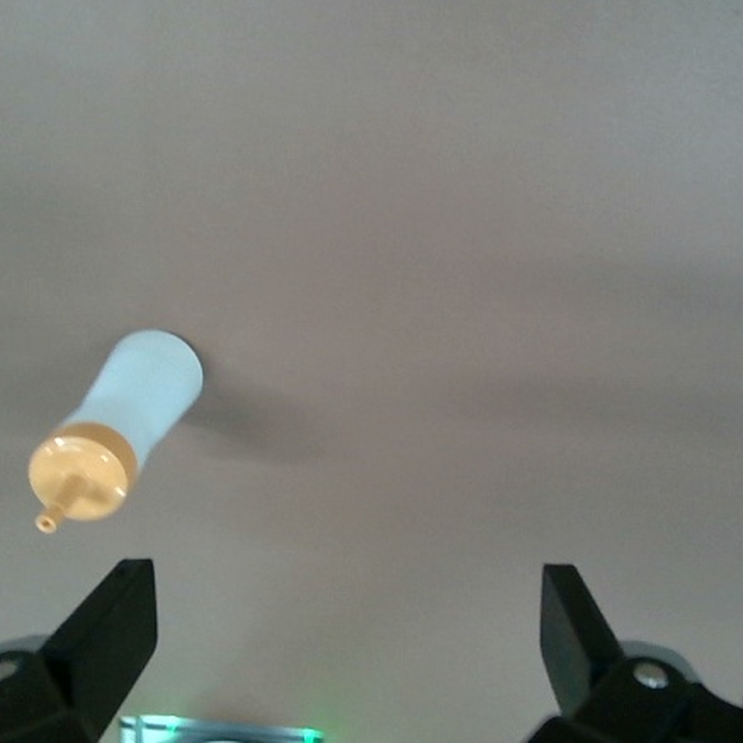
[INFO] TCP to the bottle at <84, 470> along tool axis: 7.5 in
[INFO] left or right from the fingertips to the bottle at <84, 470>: left
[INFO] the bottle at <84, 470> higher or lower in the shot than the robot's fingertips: higher
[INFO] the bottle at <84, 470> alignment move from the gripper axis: left 6.2 in, then down 1.3 in
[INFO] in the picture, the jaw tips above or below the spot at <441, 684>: above
